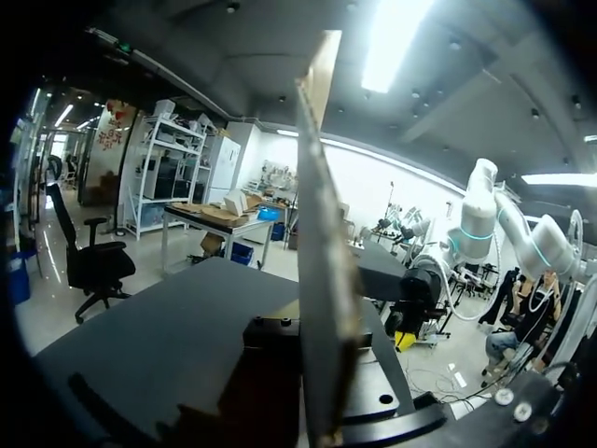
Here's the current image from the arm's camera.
(1) From the camera, how far is the spot at pixel column 419, row 290 (m)? A rough figure will do. Leave out the unit.
Solution: 0.3
(2) What's the camera's distance to the spot at pixel column 362, row 99 (m)? A rough figure will do. Leave out the unit.
Solution: 3.1
(3) Estimate how far from the lens the spot at pixel column 169, row 134 is. I need it in m. A rough figure will do. Leave out the unit.
Solution: 2.1
(4) Order the spot at pixel column 251, row 173 and the spot at pixel column 247, row 127 by distance to the camera: which is closest?
Solution: spot at pixel column 247, row 127
(5) Estimate how far from the lens the spot at pixel column 400, row 169 is. I need it in m. A rough figure will do. Leave out the unit.
Solution: 4.6
(6) What is the depth value of the spot at pixel column 341, row 105 (m)? A rough figure will do. Leave out the unit.
Solution: 3.6
(7) Distance from the spot at pixel column 251, row 173 to the spot at pixel column 362, row 99 (m)? A rough figure will do. Leave out the unit.
Solution: 3.2
